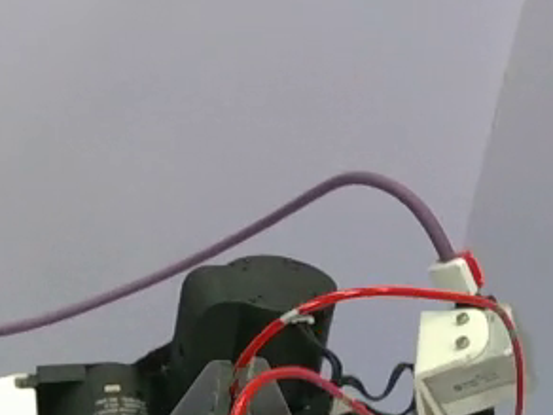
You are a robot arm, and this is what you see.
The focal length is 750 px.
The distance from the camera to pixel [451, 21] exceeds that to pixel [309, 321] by 37.5 centimetres.
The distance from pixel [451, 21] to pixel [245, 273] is 44.6 centimetres.
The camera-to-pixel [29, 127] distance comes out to 58.8 centimetres.
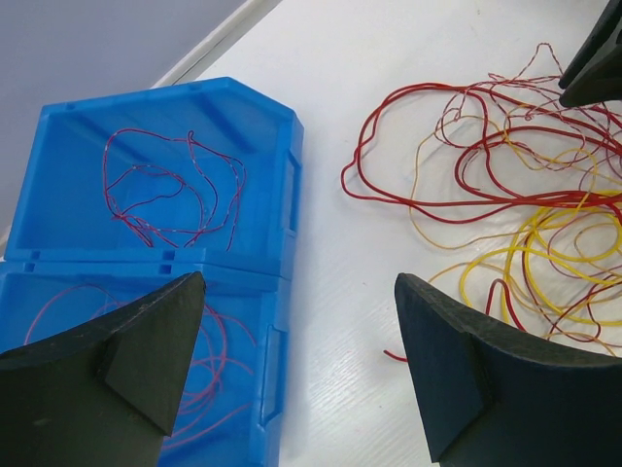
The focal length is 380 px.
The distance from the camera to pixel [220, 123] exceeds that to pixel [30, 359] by 28.1 centimetres.
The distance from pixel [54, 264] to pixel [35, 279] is 5.1 centimetres.
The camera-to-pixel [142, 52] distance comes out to 45.1 centimetres.
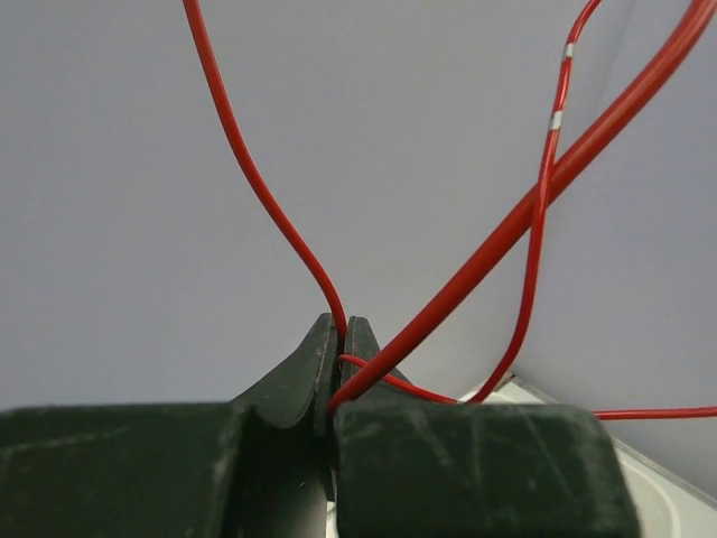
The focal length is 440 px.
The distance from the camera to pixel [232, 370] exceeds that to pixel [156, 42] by 16.9 centimetres.
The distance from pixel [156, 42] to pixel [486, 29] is 39.6 centimetres.
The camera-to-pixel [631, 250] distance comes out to 82.4 centimetres.
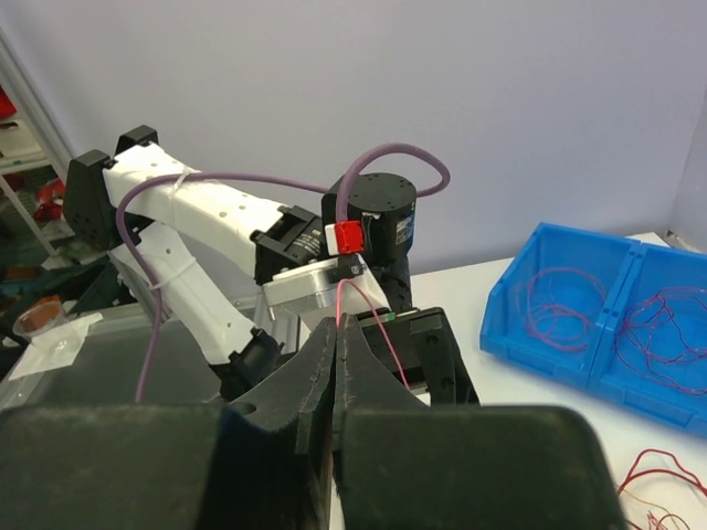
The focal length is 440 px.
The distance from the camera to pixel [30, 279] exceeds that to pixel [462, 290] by 142.7 centimetres.
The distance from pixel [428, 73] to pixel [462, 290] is 37.7 centimetres.
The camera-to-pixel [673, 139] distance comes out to 74.9 centimetres.
